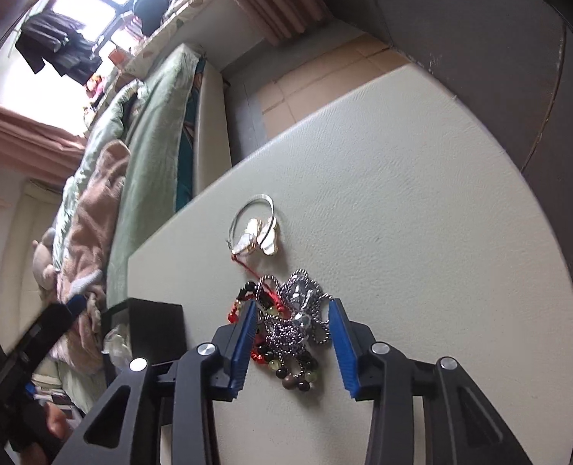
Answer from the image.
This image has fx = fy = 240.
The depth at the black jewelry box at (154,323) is seven inches.
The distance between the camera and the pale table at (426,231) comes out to four inches.
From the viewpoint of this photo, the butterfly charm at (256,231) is seven inches away.
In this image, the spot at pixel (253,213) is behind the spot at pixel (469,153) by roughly three inches.
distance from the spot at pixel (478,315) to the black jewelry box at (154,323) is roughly nine inches
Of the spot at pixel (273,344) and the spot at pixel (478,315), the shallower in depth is the spot at pixel (478,315).
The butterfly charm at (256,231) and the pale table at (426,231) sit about five inches from each other.
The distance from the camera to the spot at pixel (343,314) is four inches.
